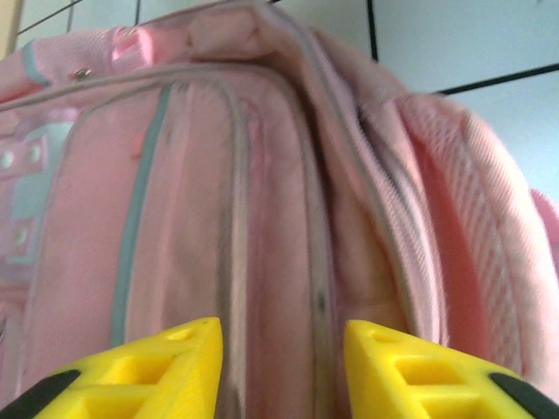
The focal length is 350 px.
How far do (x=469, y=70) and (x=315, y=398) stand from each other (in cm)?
17.0

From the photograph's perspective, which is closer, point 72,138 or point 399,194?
point 399,194

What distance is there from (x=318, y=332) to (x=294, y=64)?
11.0 centimetres

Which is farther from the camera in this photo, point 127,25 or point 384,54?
point 127,25

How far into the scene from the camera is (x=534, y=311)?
93mm

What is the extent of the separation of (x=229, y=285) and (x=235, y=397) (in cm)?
3.9

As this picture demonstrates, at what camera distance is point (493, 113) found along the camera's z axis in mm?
166

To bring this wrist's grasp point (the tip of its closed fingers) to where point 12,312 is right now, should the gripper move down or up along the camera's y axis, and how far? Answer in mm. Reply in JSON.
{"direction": "down", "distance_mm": 30}

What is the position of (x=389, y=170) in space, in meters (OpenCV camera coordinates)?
(0.038, -0.014, 0.117)

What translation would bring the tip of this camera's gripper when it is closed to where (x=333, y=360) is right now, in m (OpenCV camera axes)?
(0.017, 0.016, 0.024)

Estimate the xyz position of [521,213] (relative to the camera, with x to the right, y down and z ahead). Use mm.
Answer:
(71, 1, 100)

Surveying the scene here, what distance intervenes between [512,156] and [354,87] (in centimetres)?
8.4

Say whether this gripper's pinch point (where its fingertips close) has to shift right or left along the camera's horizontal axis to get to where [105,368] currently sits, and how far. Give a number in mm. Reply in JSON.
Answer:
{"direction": "left", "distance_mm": 35}

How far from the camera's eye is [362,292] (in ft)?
0.386

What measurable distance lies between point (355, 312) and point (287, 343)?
27mm

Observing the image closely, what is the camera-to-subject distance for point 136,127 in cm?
18.5

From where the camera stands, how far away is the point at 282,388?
122 millimetres

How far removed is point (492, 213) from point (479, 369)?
0.054 m

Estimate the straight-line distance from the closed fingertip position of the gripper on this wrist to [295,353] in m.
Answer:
0.033

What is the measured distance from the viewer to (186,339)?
8.0cm

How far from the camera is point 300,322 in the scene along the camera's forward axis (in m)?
0.123

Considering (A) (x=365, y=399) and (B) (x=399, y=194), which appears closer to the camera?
(A) (x=365, y=399)

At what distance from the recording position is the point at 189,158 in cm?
15.7

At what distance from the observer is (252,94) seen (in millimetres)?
160

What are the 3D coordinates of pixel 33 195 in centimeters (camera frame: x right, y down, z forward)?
(-16.3, -1.0, 22.8)

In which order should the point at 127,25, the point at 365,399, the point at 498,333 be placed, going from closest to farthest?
the point at 365,399, the point at 498,333, the point at 127,25

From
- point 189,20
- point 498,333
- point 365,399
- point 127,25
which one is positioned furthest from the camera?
point 127,25
